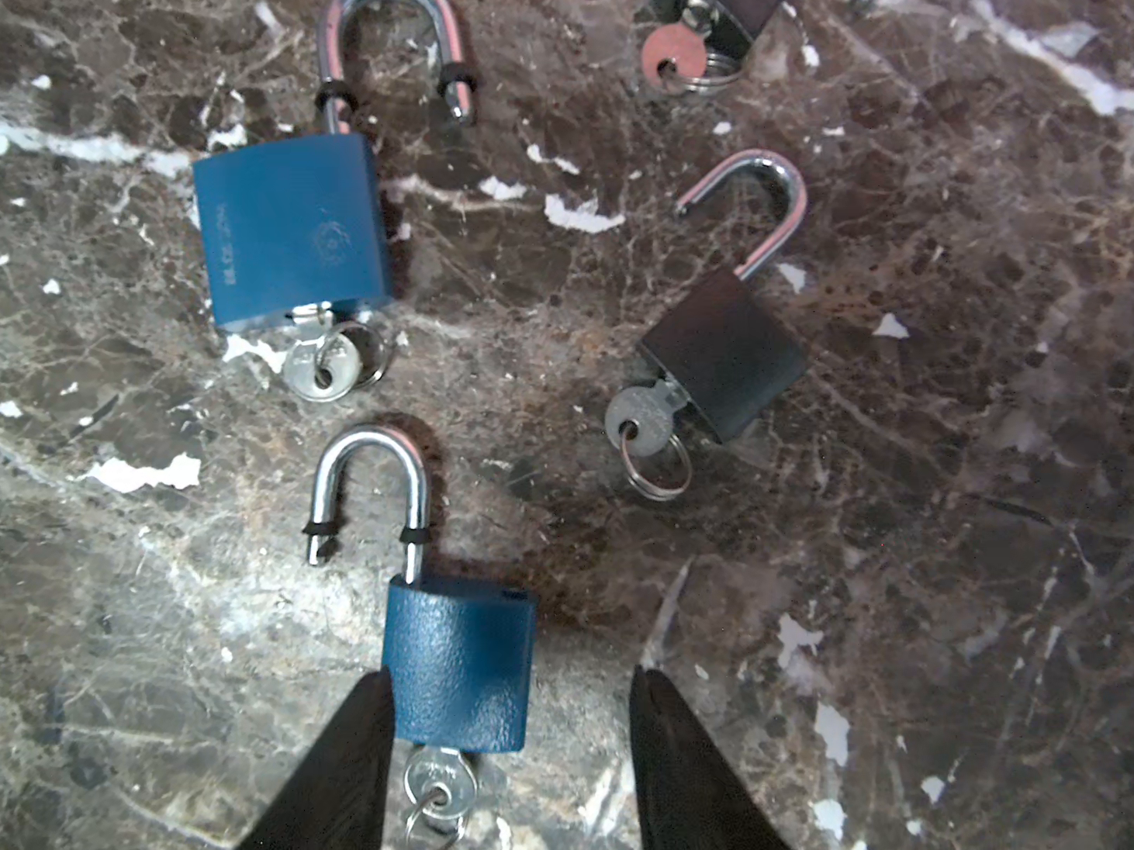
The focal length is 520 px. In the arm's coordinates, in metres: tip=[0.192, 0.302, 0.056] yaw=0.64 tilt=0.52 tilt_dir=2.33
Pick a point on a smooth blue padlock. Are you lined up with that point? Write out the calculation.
Smooth blue padlock: pixel (294, 229)
Where the gripper would land: (511, 633)
Error right in the picture ≈ -0.052 m
Error up in the picture ≈ 0.091 m
Picture right, in the arm's axes = (cos(yaw), sin(yaw)) = (cos(0.64), sin(0.64)) = (0.802, 0.597)
Picture up, in the arm's axes = (-sin(yaw), cos(yaw)) = (-0.597, 0.802)
Move = error right · picture right + error up · picture up = -0.052 · (0.802, 0.597) + 0.091 · (-0.597, 0.802) = (-0.096, 0.042) m
New position = tip + move = (0.192, 0.302) + (-0.096, 0.042) = (0.096, 0.344) m
Length of the move = √((-0.096)² + 0.042²) = 0.105 m
Lined up (within 0.02 m)? 0.105 ≥ 0.02, so no
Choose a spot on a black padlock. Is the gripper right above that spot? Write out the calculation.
Black padlock: pixel (724, 359)
Where the gripper would land: (511, 633)
Error right in the picture ≈ 0.052 m
Error up in the picture ≈ 0.061 m
Picture right, in the arm's axes = (cos(yaw), sin(yaw)) = (cos(0.64), sin(0.64)) = (0.802, 0.597)
Picture up, in the arm's axes = (-sin(yaw), cos(yaw)) = (-0.597, 0.802)
Move = error right · picture right + error up · picture up = 0.052 · (0.802, 0.597) + 0.061 · (-0.597, 0.802) = (0.005, 0.080) m
New position = tip + move = (0.192, 0.302) + (0.005, 0.080) = (0.197, 0.382) m
Length of the move = √(0.005² + 0.080²) = 0.080 m
Lined up (within 0.02 m)? 0.080 ≥ 0.02, so no
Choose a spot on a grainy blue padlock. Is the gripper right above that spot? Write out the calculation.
Grainy blue padlock: pixel (459, 659)
Where the gripper would land: (511, 633)
Error right in the picture ≈ -0.013 m
Error up in the picture ≈ -0.005 m
Picture right, in the arm's axes = (cos(yaw), sin(yaw)) = (cos(0.64), sin(0.64)) = (0.802, 0.597)
Picture up, in the arm's axes = (-sin(yaw), cos(yaw)) = (-0.597, 0.802)
Move = error right · picture right + error up · picture up = -0.013 · (0.802, 0.597) + (-0.005) · (-0.597, 0.802) = (-0.007, -0.012) m
New position = tip + move = (0.192, 0.302) + (-0.007, -0.012) = (0.185, 0.290) m
Length of the move = √((-0.007)² + (-0.012)²) = 0.014 m
Lined up (within 0.02 m)? 0.014 < 0.02, so yes
